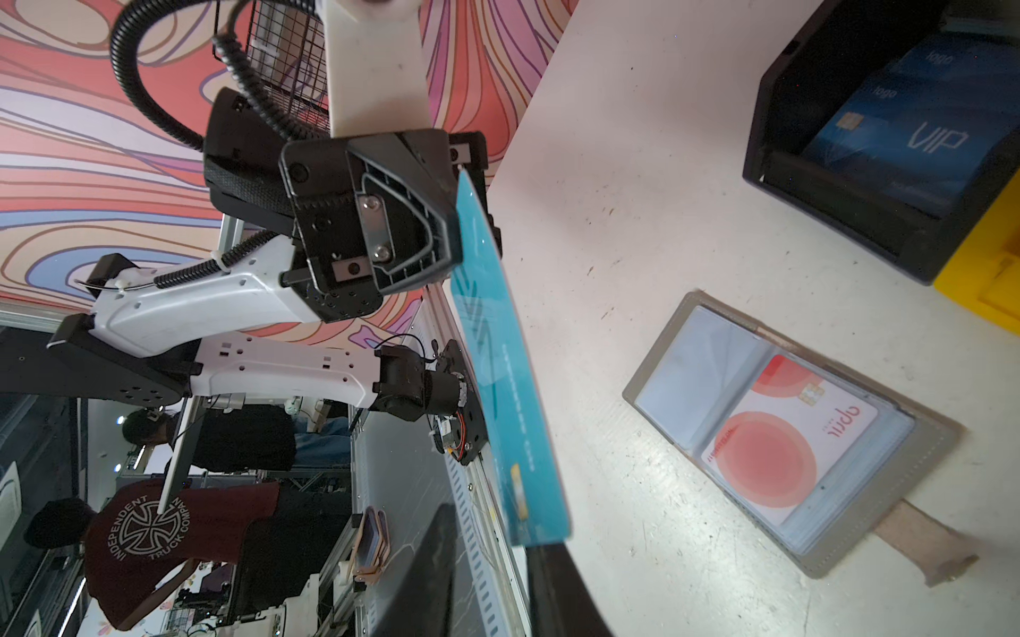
How long is the white card @ column 800, row 441 at its longest point? Report lengths in inches. Just the number.
3.4

Please tell me whether the card holder @ column 689, row 364 or the black bin @ column 838, row 210 is farther from the camera.
card holder

Camera distance of the white card @ column 800, row 441? Report lengths in inches. Just the number.
8.5

